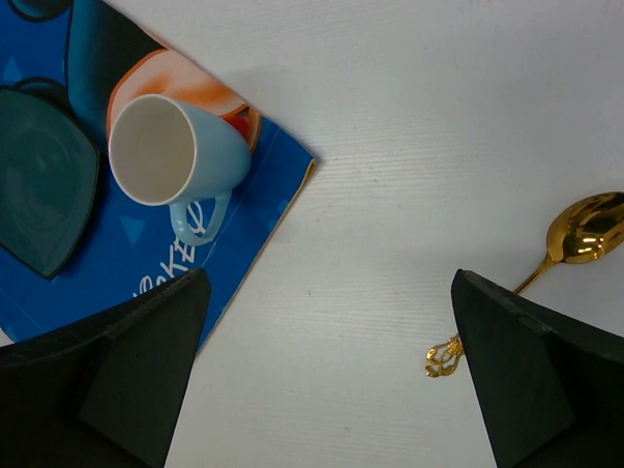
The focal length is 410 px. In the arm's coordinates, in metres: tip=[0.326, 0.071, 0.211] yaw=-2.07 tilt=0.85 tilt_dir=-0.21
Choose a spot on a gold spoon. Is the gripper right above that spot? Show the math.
Gold spoon: at (582, 233)
Spot straight below the gripper: (407, 229)
Error right in the picture ≈ 0.126 m
Error up in the picture ≈ 0.000 m
Picture right, in the arm's axes = (cos(yaw), sin(yaw)) = (cos(-2.07), sin(-2.07)) = (-0.479, -0.878)
Picture up, in the arm's axes = (-sin(yaw), cos(yaw)) = (0.878, -0.479)
Move = error right × picture right + error up × picture up = 0.126 × (-0.479, -0.878) + 0.000 × (0.878, -0.479) = (-0.060, -0.111) m
Target = tip + move = (0.326, 0.071) + (-0.060, -0.111) = (0.266, -0.040) m
Distance to move = √((-0.060)² + (-0.111)²) = 0.126 m
Lined up (within 0.02 m)? 0.126 ≥ 0.02, so no
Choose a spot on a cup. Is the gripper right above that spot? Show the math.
Cup: at (167, 157)
Spot straight below the gripper: (407, 229)
Error right in the picture ≈ -0.190 m
Error up in the picture ≈ 0.062 m
Picture right, in the arm's axes = (cos(yaw), sin(yaw)) = (cos(-2.07), sin(-2.07)) = (-0.479, -0.878)
Picture up, in the arm's axes = (-sin(yaw), cos(yaw)) = (0.878, -0.479)
Move = error right × picture right + error up × picture up = -0.190 × (-0.479, -0.878) + 0.062 × (0.878, -0.479) = (0.145, 0.137) m
Target = tip + move = (0.326, 0.071) + (0.145, 0.137) = (0.471, 0.208) m
Distance to move = √(0.145² + 0.137²) = 0.199 m
Lined up (within 0.02 m)? 0.199 ≥ 0.02, so no
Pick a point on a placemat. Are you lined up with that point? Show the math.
Placemat: at (136, 271)
Spot straight below the gripper: (407, 229)
Error right in the picture ≈ -0.289 m
Error up in the picture ≈ -0.052 m
Picture right, in the arm's axes = (cos(yaw), sin(yaw)) = (cos(-2.07), sin(-2.07)) = (-0.479, -0.878)
Picture up, in the arm's axes = (-sin(yaw), cos(yaw)) = (0.878, -0.479)
Move = error right × picture right + error up × picture up = -0.289 × (-0.479, -0.878) + (-0.052) × (0.878, -0.479) = (0.093, 0.279) m
Target = tip + move = (0.326, 0.071) + (0.093, 0.279) = (0.419, 0.350) m
Distance to move = √(0.093² + 0.279²) = 0.294 m
Lined up (within 0.02 m)? 0.294 ≥ 0.02, so no
